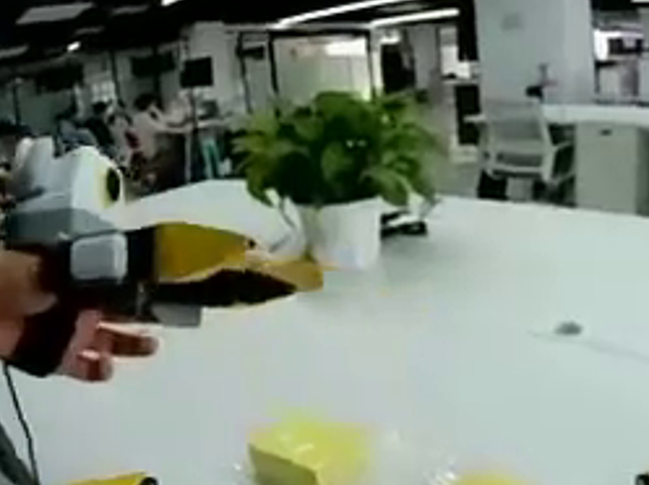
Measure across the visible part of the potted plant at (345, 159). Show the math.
True span ≈ 26.9 cm
Edges: (297, 206), (408, 99)
Span in pixels = √((408 - 297)² + (206 - 99)²) = 154 px
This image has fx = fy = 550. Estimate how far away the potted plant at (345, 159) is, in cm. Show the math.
Distance = focal length · true span / span in pixels = 550 · 26.9 / 154 = 96.1 cm
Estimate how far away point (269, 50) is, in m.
5.428
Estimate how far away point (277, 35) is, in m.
5.428
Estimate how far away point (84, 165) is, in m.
0.307
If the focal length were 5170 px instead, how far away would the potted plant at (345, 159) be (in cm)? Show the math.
Distance = focal length · true span / span in pixels = 5170 · 26.9 / 154 = 903.1 cm
